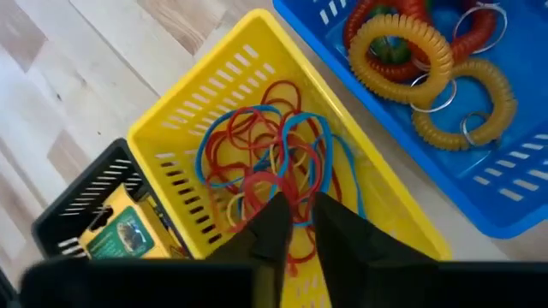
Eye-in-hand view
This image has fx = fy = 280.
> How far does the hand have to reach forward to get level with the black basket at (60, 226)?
8.0 centimetres
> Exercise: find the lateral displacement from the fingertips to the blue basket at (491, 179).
10.2 centimetres to the right
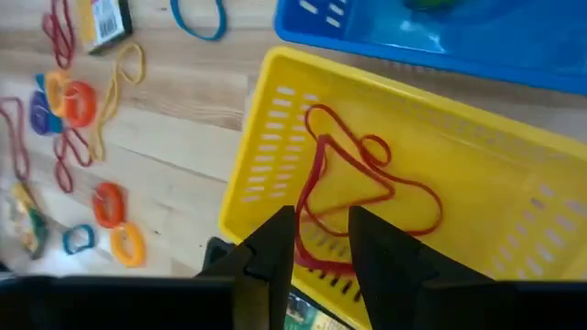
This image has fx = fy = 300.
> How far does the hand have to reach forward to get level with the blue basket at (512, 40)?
6.6 centimetres
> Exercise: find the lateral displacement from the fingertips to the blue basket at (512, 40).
9.9 centimetres to the right
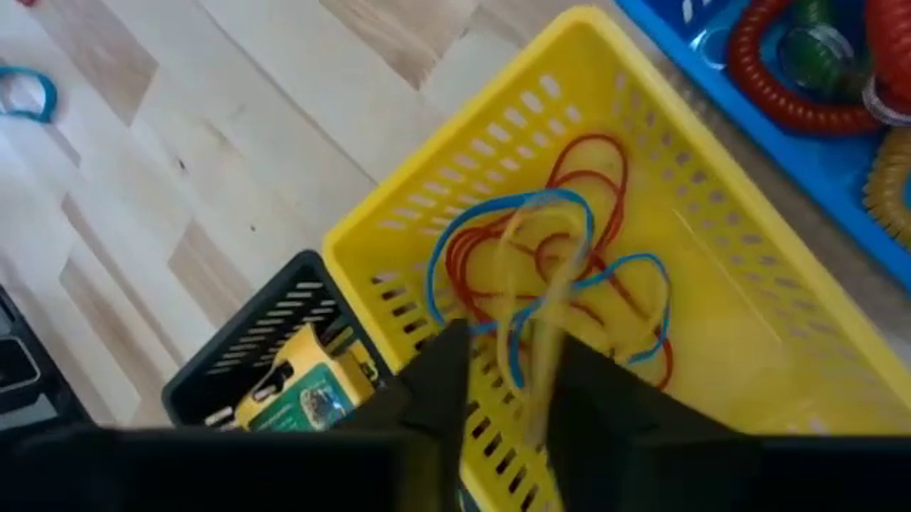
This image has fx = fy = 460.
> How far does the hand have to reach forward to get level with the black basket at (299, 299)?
7.3 centimetres
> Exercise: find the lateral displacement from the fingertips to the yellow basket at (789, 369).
10.0 centimetres to the right
